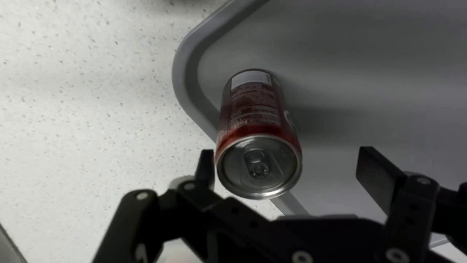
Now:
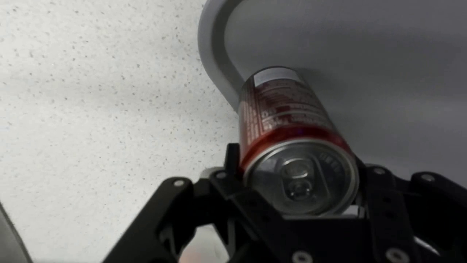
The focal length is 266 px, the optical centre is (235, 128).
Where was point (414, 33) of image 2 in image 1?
[371, 65]
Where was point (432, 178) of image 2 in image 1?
on the gripper
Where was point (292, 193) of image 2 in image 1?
moved
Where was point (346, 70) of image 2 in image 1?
[312, 99]
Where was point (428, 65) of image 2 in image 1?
[388, 91]
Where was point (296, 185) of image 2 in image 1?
moved
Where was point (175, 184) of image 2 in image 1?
on the gripper
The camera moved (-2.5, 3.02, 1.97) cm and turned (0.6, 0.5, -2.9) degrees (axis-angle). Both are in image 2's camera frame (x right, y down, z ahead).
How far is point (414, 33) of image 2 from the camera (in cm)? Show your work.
Same point in image 1: (371, 65)
Lens distortion: small
Corrected for the turn = (371, 65) rotated by (-0.6, -0.5, 2.9) degrees = (371, 75)
Disparity in x = 371 - 414 = -43 px
Pixels from centre = 371 - 235 = 136 px
Depth = (focal length · move right - pixels from centre · move ahead) / disparity = (266 · (-2.5) - 136 · 1.97) / (-43) = (-665 - 267.92) / (-43) = -932.92 / (-43) = 21.7 cm
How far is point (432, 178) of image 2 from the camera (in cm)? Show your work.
Same point in image 1: it moves with the camera, so can't triangulate
Depth by eye ≈ 11.6 cm
